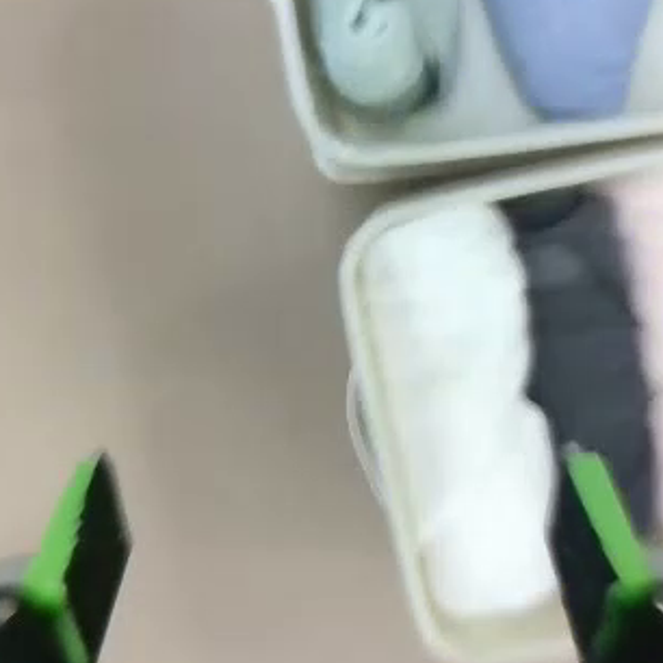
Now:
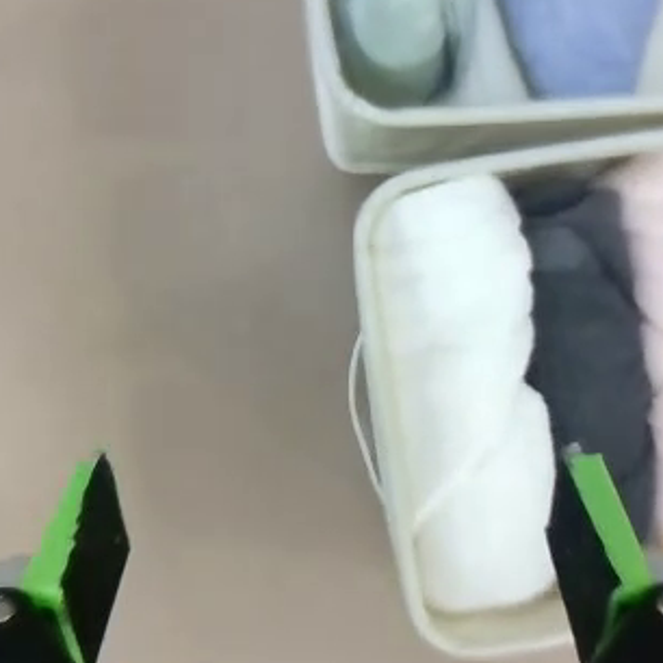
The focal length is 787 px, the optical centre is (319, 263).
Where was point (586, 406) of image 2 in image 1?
[583, 411]
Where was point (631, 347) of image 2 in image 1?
[628, 352]
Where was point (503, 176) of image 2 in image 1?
[493, 202]
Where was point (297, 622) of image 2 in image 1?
[318, 616]
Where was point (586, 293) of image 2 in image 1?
[581, 305]
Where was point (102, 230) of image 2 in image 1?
[103, 252]
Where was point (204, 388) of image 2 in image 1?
[214, 401]
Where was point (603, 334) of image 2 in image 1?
[600, 344]
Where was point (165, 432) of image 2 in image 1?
[179, 444]
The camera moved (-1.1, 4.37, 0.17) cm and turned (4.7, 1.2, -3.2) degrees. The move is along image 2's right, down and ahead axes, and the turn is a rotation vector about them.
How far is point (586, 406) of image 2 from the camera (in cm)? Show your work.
Same point in image 1: (583, 411)
Lens distortion: too large to triangulate
Depth by eye ≈ 37.3 cm
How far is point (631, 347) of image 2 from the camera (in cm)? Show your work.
Same point in image 1: (628, 352)
Lens distortion: too large to triangulate
Depth by eye ≈ 37.4 cm
